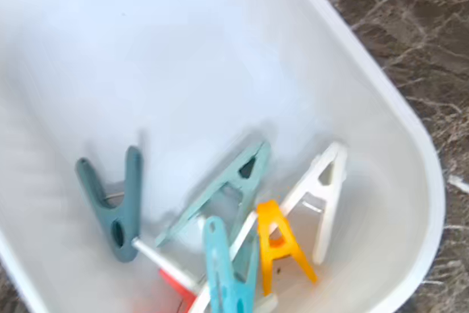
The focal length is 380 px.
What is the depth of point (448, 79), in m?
0.209
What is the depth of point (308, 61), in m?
0.190
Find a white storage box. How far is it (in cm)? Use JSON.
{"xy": [104, 11], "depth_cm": 23.0}
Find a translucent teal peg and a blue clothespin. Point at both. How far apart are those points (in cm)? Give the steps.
Translucent teal peg: pixel (244, 171), depth ≈ 20.7 cm
Blue clothespin: pixel (229, 291), depth ≈ 17.0 cm
Offset in the image plane ≈ 5.2 cm
Depth offset = 20.7 − 17.0 = 3.7 cm
Total distance = √(offset in the image plane² + depth offset²) = √(5.2² + 3.7²) = 6.4 cm
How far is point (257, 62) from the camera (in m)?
0.218
